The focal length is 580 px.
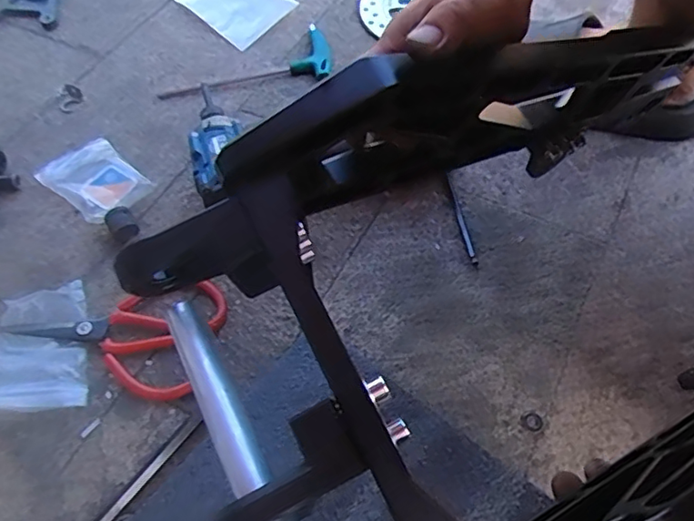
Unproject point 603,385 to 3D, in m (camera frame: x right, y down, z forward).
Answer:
(0.199, 0.097, 0.451)

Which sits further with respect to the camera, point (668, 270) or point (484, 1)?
point (668, 270)

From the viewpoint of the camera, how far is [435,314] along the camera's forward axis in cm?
49.1

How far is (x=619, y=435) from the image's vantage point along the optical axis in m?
0.428

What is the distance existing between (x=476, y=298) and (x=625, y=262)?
0.138 metres

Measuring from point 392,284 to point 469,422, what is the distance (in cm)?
13.4

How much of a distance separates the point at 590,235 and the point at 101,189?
0.465 meters

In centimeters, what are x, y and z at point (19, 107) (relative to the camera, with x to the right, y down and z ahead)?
(-36.1, -16.8, 63.9)

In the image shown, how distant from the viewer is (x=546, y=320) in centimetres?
48.3

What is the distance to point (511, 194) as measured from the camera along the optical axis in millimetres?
556

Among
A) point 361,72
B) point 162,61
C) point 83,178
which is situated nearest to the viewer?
point 361,72

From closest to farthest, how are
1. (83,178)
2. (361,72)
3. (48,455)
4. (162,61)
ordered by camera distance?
(361,72) → (48,455) → (83,178) → (162,61)

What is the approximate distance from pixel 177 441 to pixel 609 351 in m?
0.345

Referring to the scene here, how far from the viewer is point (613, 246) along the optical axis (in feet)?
1.702

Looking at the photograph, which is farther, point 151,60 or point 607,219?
point 151,60

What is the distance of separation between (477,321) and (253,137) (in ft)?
0.908

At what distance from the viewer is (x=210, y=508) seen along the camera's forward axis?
0.407m

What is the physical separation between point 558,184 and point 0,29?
2.267 feet

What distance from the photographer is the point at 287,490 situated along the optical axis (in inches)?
9.51

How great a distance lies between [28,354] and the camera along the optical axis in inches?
18.53

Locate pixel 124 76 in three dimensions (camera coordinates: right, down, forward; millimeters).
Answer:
(-256, -212, 667)

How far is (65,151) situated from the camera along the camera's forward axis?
602 mm
